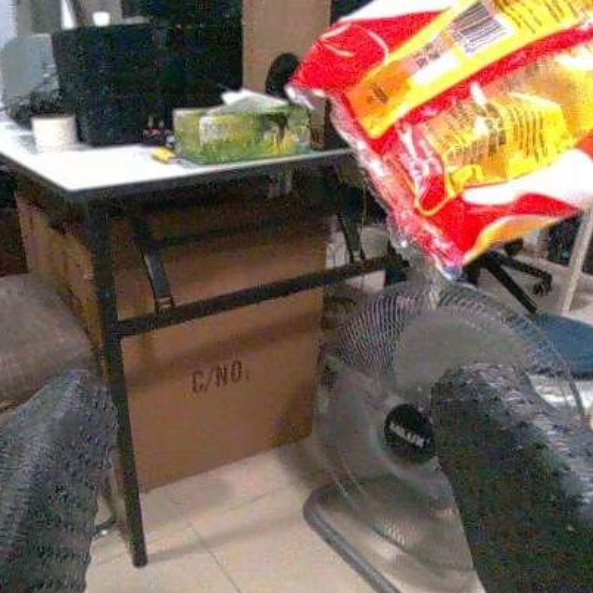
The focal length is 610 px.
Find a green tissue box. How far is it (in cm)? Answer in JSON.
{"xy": [209, 139], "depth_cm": 87.2}
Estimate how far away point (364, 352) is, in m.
1.044
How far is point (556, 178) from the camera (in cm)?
18.7
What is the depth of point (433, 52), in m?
0.194
